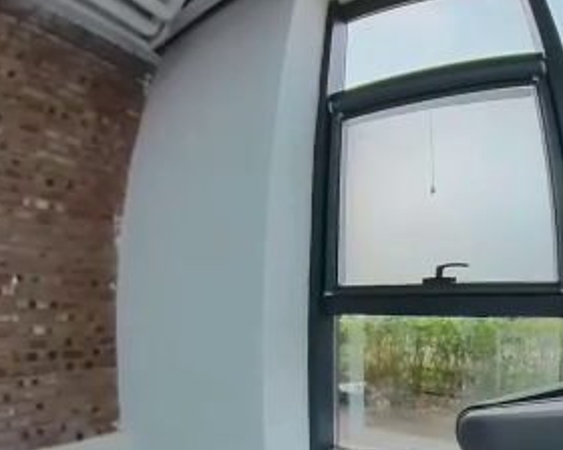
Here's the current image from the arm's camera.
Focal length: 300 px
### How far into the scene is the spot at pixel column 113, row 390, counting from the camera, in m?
about 1.413 m

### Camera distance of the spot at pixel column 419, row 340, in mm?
about 873 mm

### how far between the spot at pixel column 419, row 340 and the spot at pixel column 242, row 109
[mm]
about 1034 mm

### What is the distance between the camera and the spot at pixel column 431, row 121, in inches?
about 38.7 in

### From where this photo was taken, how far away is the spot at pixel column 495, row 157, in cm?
about 81.2 cm

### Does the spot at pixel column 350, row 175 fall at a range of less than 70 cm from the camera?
no

